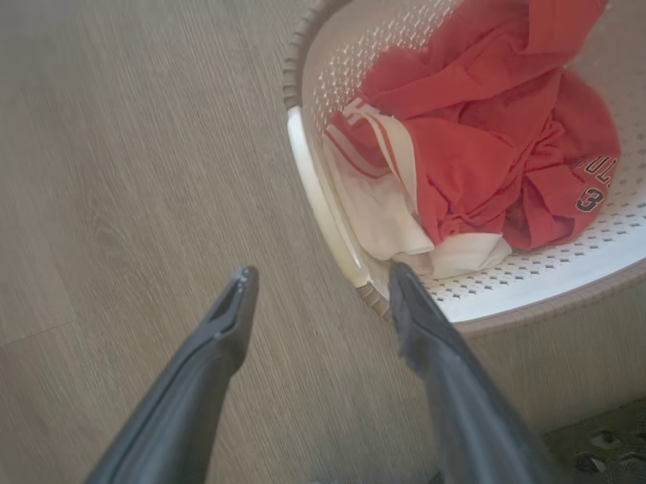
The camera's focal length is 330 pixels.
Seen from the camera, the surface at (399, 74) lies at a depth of 26.1cm.
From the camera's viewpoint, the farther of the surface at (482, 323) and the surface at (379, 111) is the surface at (379, 111).
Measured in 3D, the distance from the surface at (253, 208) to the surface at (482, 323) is 25.1cm.
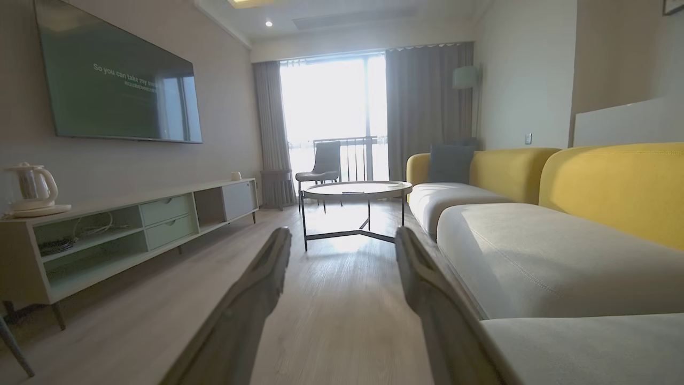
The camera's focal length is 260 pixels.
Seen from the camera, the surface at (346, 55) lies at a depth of 370.0cm.
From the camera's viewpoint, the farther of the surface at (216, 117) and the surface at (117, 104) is the surface at (216, 117).
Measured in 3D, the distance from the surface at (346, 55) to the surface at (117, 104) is 286.2cm.
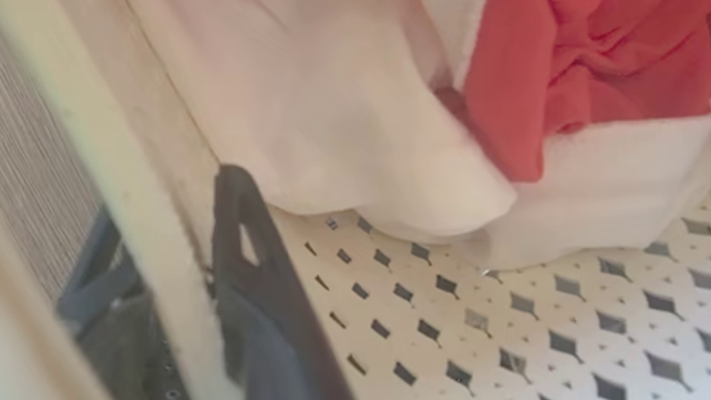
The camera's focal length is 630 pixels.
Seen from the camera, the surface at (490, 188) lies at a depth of 14.6cm.
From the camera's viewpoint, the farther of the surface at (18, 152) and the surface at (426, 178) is the surface at (18, 152).
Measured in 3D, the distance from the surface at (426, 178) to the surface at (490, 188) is 1.5cm.
